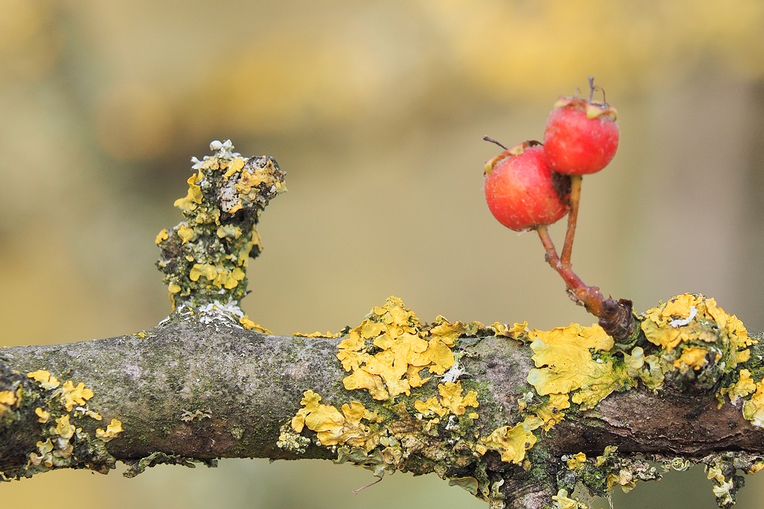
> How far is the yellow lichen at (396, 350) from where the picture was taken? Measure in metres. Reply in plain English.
0.117 m or so.
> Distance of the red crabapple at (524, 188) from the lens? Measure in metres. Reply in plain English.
Estimated at 0.099 m.
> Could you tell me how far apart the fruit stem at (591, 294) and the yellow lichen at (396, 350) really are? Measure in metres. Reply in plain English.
The distance is about 0.026 m.
